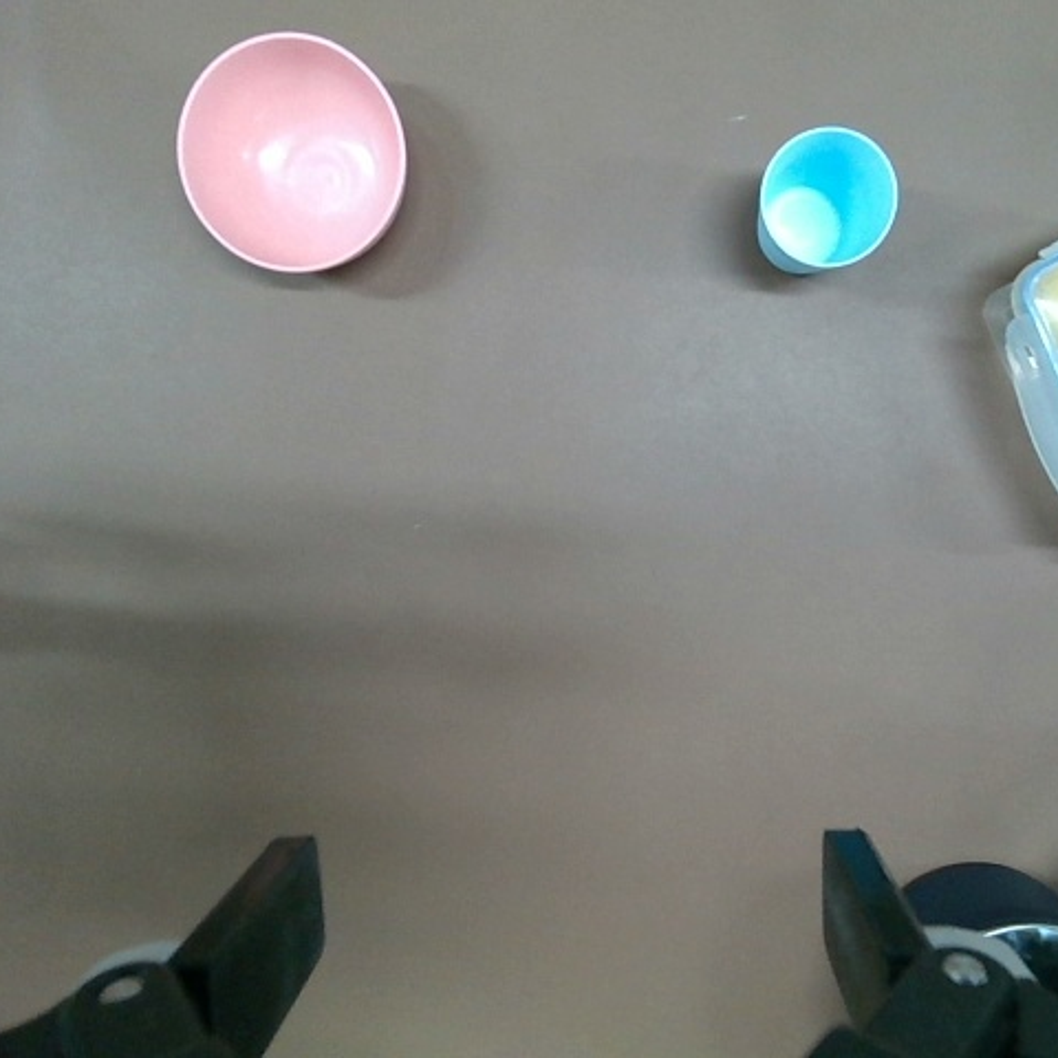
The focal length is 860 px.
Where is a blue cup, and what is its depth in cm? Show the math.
Position in the image: (829, 197)
Opposite edges: (828, 128), (828, 267)
Size in pixels = 267 - 128 = 139 px
Real size ≈ 8.6 cm
Distance from the camera = focal length · real size / size in pixels = 860 · 8.6 / 139 = 53.2 cm
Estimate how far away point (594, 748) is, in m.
0.595
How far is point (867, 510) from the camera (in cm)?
57.5
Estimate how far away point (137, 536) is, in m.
0.577
